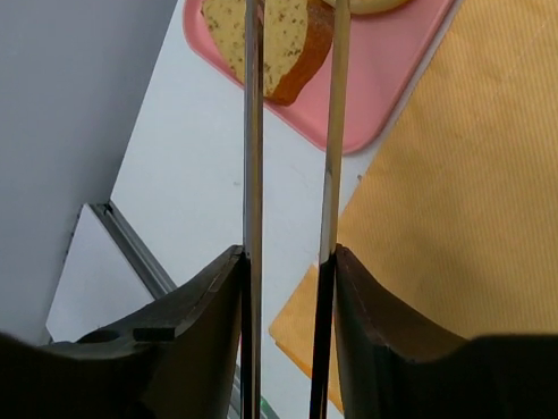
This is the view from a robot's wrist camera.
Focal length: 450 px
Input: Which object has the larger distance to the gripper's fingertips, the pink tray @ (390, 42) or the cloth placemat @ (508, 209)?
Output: The pink tray
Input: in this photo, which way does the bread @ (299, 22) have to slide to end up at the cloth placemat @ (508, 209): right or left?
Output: Right
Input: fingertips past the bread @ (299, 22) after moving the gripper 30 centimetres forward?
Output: Yes
